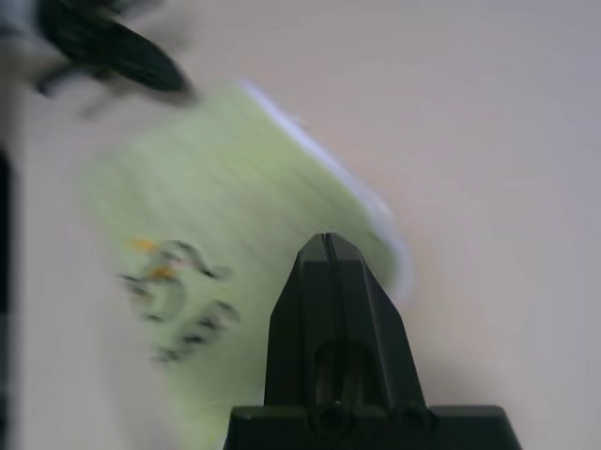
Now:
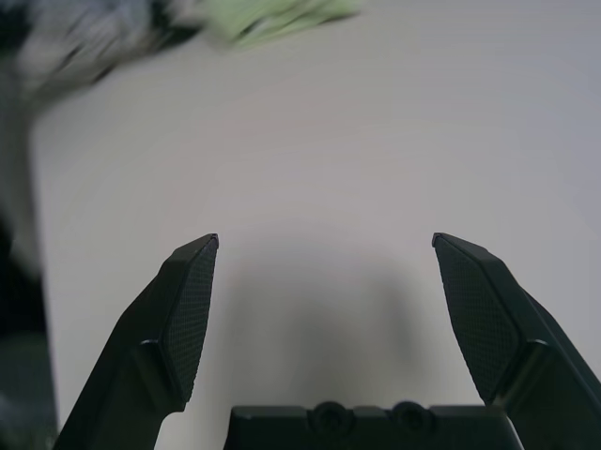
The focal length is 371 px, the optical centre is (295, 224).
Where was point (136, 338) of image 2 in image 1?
on the gripper
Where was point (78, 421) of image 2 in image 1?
on the gripper
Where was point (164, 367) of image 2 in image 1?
on the gripper
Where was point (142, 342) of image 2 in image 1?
on the gripper
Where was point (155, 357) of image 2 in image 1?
on the gripper
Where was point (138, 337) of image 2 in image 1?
on the gripper
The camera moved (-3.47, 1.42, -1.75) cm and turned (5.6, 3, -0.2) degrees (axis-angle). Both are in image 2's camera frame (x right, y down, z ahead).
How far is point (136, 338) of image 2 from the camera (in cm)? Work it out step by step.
Match in image 1: it moves with the camera, so can't triangulate
Depth by eye: about 7.7 cm
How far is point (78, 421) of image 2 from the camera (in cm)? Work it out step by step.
Match in image 1: it moves with the camera, so can't triangulate
Depth by eye: about 6.3 cm
